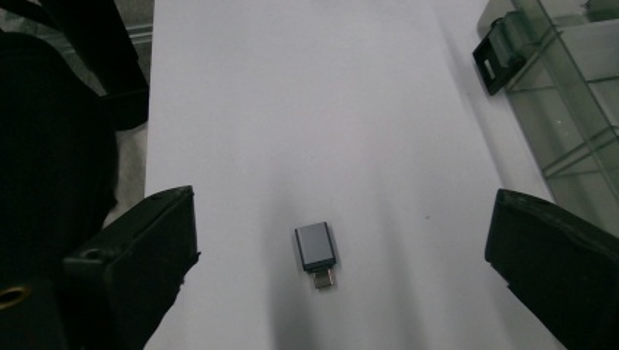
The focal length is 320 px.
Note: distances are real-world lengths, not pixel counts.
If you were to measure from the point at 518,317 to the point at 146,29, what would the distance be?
3.820 feet

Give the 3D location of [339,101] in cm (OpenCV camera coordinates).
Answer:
(1.6, -3.9, 17.0)

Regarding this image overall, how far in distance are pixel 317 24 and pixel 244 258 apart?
142 millimetres

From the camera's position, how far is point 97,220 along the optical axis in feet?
0.668

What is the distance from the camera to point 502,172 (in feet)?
0.491

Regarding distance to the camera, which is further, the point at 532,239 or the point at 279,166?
the point at 279,166

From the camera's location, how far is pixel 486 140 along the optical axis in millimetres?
156

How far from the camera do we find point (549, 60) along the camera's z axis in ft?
0.423

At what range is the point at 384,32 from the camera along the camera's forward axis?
7.32 inches

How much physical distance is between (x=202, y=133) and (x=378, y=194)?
0.096 m

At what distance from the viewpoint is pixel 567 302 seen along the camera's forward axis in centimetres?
6.4

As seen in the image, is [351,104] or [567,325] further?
[351,104]

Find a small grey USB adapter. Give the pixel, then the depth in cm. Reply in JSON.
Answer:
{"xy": [317, 248], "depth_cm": 13.4}

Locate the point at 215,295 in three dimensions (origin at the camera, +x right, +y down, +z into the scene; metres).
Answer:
(-0.040, 0.052, 0.136)

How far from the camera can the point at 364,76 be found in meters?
0.175

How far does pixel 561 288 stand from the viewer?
0.065 m

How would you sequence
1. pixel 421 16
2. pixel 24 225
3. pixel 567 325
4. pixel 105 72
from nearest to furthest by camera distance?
pixel 567 325, pixel 24 225, pixel 421 16, pixel 105 72

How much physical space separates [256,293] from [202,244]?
1.32 inches
